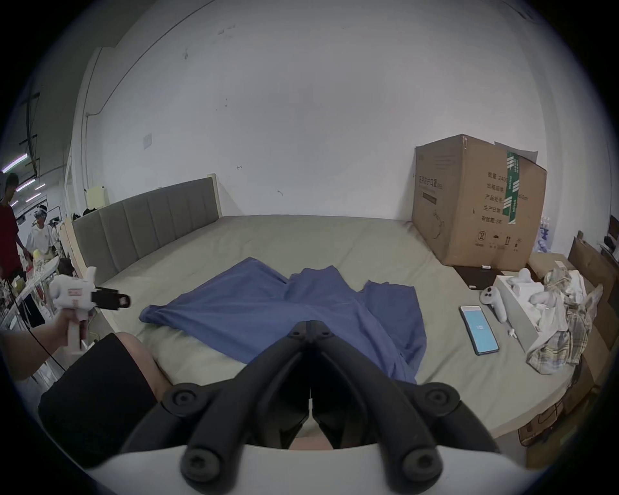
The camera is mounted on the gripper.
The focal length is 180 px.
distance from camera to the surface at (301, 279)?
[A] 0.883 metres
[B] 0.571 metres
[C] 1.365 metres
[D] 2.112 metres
B
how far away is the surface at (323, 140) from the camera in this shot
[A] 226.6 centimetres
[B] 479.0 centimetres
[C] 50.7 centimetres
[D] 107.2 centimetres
D
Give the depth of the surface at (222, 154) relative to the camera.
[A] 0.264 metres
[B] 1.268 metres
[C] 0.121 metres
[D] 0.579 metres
B
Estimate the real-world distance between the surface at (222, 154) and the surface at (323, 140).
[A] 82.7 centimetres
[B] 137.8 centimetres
A
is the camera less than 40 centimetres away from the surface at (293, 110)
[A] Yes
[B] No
B
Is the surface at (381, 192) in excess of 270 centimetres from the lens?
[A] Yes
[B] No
B
